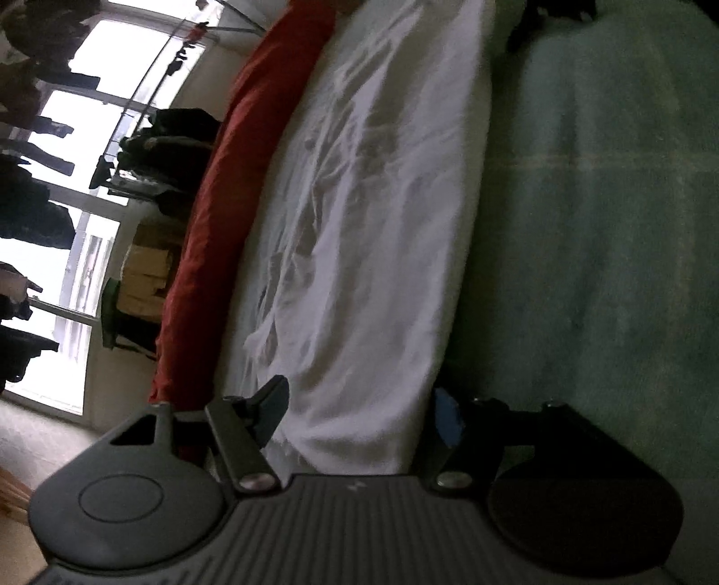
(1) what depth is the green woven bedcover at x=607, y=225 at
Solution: 9.5 cm
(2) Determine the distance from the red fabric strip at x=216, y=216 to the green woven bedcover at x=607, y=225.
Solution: 56.2 cm
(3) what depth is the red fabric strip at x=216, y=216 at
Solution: 52.7 cm
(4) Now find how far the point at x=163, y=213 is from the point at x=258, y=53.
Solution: 110.8 cm
